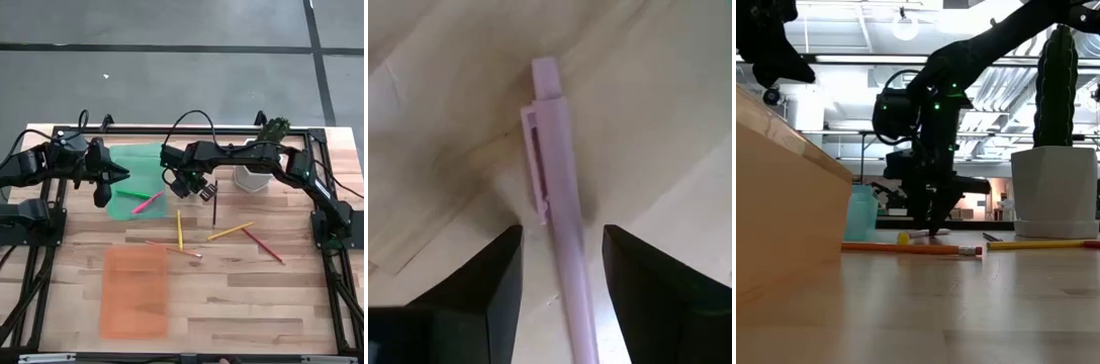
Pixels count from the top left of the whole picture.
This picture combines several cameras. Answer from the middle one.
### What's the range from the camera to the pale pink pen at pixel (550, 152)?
Approximately 10.1 cm

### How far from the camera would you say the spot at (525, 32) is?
Approximately 9.1 cm

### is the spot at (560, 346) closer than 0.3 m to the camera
Yes

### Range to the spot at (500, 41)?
Approximately 9.0 cm

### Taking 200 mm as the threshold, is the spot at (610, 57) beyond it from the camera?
No

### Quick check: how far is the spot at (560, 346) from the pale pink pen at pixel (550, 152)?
Approximately 8.5 cm

